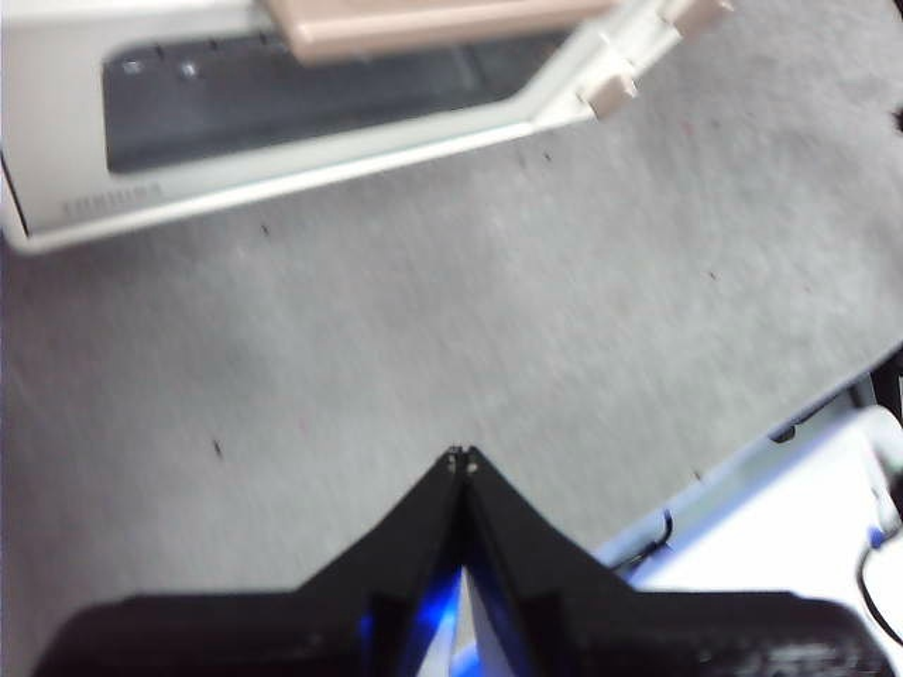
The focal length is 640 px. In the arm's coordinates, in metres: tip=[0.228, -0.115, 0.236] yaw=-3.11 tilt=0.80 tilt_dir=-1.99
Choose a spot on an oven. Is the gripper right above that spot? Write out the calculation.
Oven: at (85, 155)
Where the gripper would land: (278, 542)
Error right in the image ≈ -0.097 m
Error up in the image ≈ 0.131 m
Image right, in the arm's axes = (cos(yaw), sin(yaw)) = (cos(-3.11), sin(-3.11)) = (-1.000, -0.032)
Image up, in the arm's axes = (-sin(yaw), cos(yaw)) = (0.032, -1.000)
Move = error right × image right + error up × image up = -0.097 × (-1.000, -0.032) + 0.131 × (0.032, -1.000) = (0.101, -0.128) m
New position = tip + move = (0.228, -0.115) + (0.101, -0.128) = (0.329, -0.243) m
Length of the move = √(0.101² + (-0.128)²) = 0.163 m
Lined up (within 0.02 m)? 0.163 ≥ 0.02, so no
